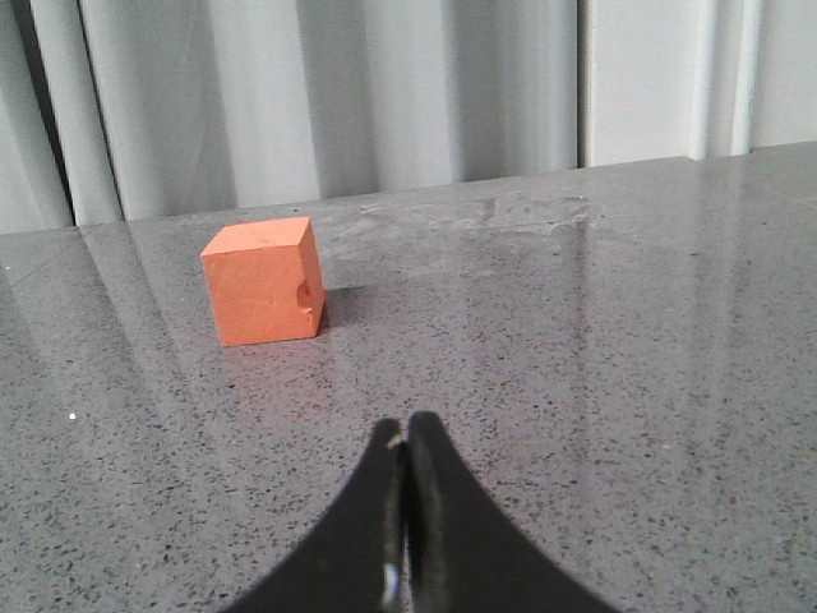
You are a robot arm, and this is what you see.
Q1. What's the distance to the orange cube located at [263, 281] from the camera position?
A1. 0.377 meters

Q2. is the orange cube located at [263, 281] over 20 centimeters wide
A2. No

